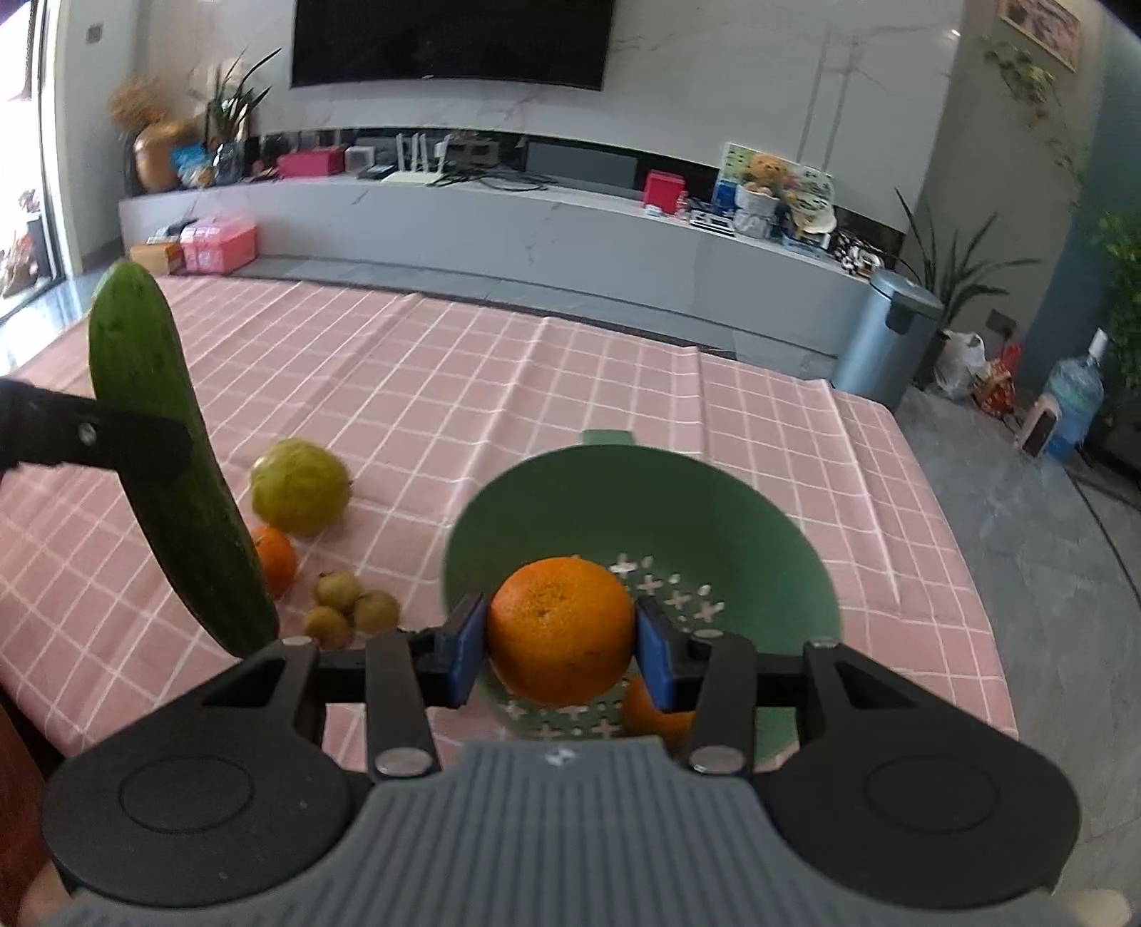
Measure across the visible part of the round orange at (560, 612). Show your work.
True size ≈ 3.9 cm
Edges: (560, 557), (560, 707)
Size in the image = 707 − 557 = 150 px
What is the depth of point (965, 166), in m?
1.28
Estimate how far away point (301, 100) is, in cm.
157.3
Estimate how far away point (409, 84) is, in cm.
151.3
